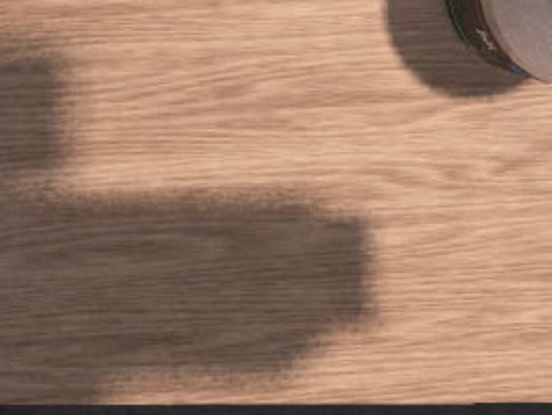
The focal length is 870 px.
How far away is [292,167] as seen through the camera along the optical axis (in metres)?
0.336

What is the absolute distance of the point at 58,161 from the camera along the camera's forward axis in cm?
33.9

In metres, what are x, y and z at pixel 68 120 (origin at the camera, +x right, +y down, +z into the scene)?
(-0.079, -0.033, 0.335)

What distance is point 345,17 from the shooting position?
32.2 centimetres

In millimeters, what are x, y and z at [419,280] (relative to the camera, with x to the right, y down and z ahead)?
(57, 29, 343)

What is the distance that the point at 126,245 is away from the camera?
0.345 metres

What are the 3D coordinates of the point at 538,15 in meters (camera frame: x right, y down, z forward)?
(0.067, -0.048, 0.216)

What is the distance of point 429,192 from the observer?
1.100 feet

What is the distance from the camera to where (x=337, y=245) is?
34.2 cm

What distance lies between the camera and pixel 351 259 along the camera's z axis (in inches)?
13.49

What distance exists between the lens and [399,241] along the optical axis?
1.116ft

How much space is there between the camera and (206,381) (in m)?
0.356
